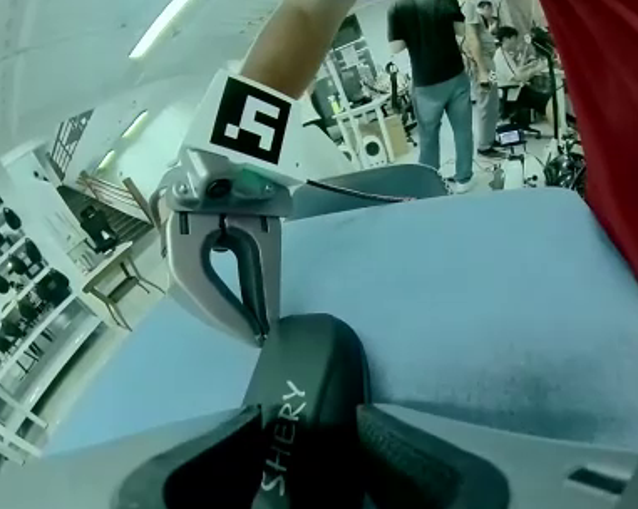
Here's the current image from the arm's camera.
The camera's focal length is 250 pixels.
Looking at this photo, is pixel x=113, y=312 farther from the camera than the case at x=303, y=431? Answer yes or no.
yes
how far away is pixel x=257, y=389 from the camera in this shot
112 millimeters
Find the distance between pixel x=210, y=297 and pixel x=419, y=114.
2090 millimeters
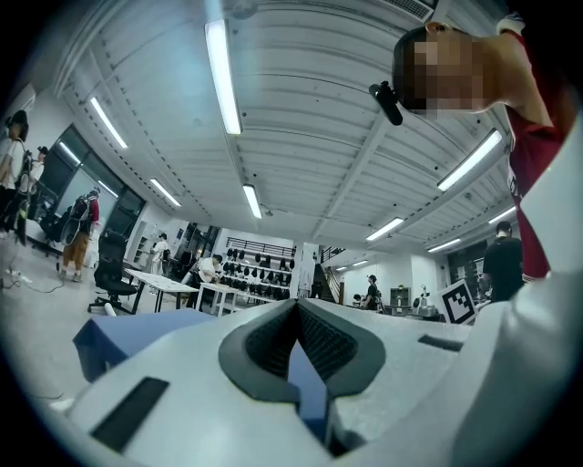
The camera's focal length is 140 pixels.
Looking at this photo, is pixel x=350, y=244 farther from the camera than pixel x=278, y=268? Answer yes or no.
yes
how far away is pixel x=236, y=282 from the camera in this shot
3497 millimeters
Find the distance between pixel x=187, y=216 and pixel x=194, y=289.
3707 millimeters
